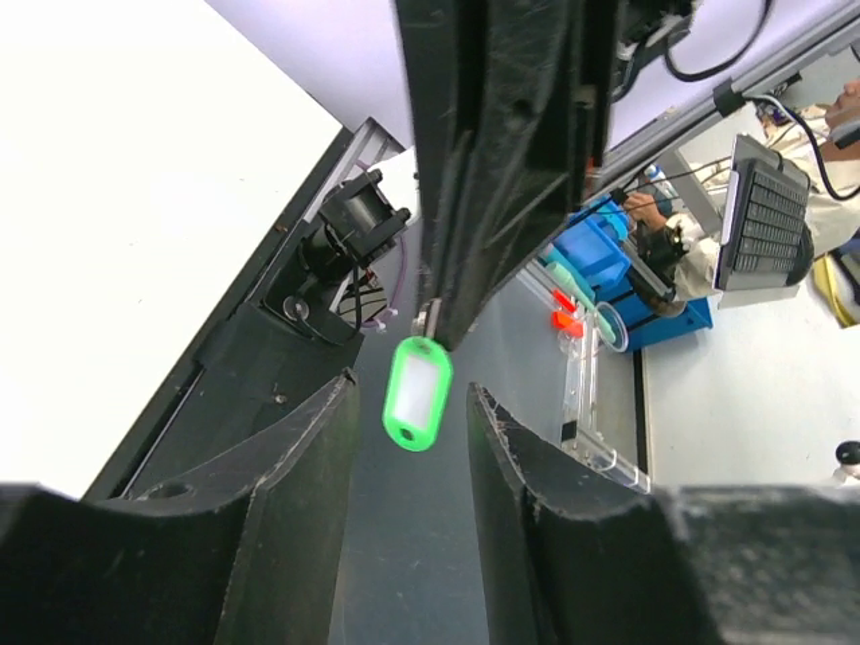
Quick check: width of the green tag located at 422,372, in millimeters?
roughly 21 mm
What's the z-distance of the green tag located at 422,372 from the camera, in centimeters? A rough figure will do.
roughly 18 cm
